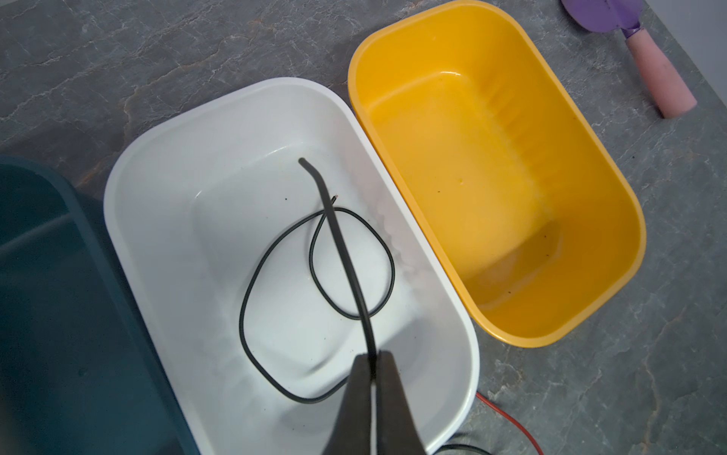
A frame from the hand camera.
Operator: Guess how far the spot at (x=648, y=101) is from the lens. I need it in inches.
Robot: 12.1 in
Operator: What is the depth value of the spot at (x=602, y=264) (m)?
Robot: 0.204 m
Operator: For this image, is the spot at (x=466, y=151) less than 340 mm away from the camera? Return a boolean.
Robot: true
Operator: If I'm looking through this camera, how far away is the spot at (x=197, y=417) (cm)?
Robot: 13.7 cm
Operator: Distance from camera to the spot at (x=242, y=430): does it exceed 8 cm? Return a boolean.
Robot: true
